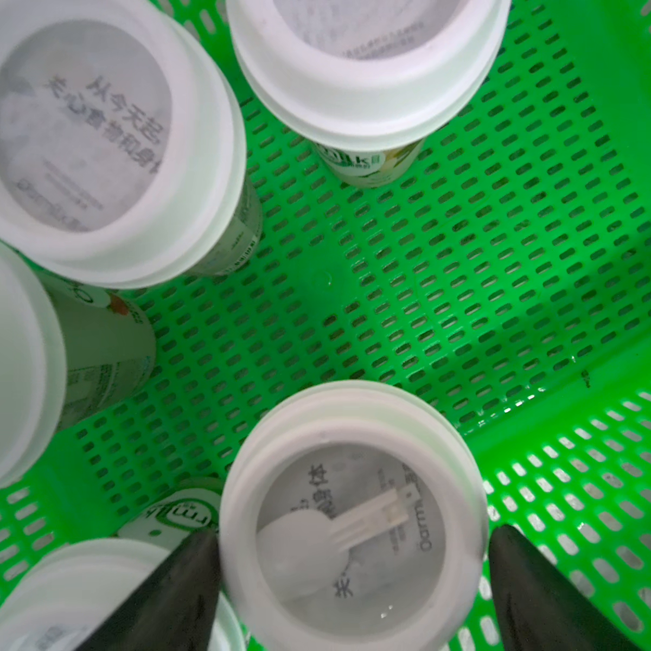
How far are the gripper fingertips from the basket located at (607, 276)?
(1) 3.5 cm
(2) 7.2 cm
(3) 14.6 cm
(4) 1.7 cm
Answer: (3) 14.6 cm
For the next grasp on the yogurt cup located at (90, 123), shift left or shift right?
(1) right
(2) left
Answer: (2) left
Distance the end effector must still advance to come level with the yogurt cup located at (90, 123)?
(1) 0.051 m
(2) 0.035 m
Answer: (2) 0.035 m
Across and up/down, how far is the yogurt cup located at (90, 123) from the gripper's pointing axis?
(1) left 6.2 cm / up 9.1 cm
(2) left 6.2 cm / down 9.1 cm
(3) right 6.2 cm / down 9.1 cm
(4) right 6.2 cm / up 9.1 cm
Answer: (1) left 6.2 cm / up 9.1 cm
